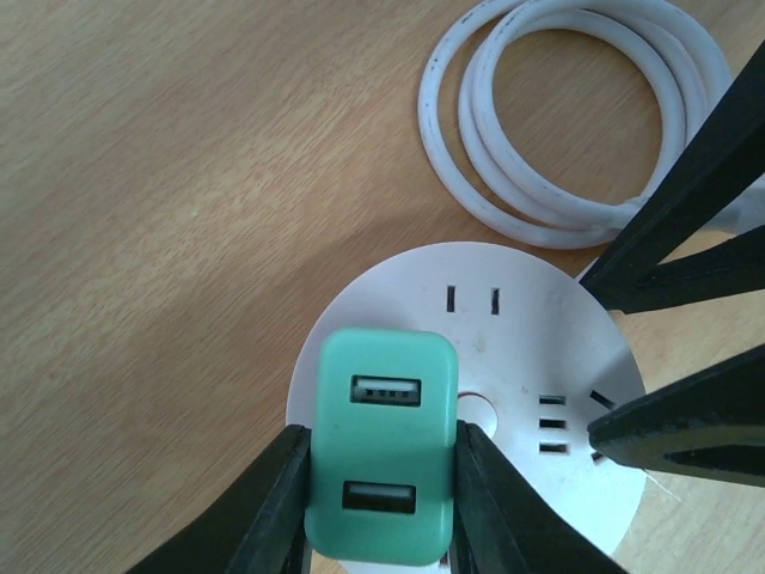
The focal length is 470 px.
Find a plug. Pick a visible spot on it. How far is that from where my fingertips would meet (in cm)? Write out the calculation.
Where the fingertips would meet: at (381, 449), depth ≈ 9.5 cm
Plug: at (380, 502), depth ≈ 8.0 cm
Ahead = object depth − fingertip depth = 8.0 − 9.5 = -1.5 cm
Right of the fingertips ≈ 0.0 cm
Down from the fingertips ≈ 0.4 cm
Total distance = √(ahead² + right² + down²) = √((-1.5)² + 0.0² + 0.4²) = 1.6 cm
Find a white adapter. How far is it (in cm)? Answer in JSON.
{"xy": [545, 358], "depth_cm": 12.8}
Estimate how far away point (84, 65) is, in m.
0.172
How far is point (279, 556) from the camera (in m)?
0.071
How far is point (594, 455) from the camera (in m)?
0.125
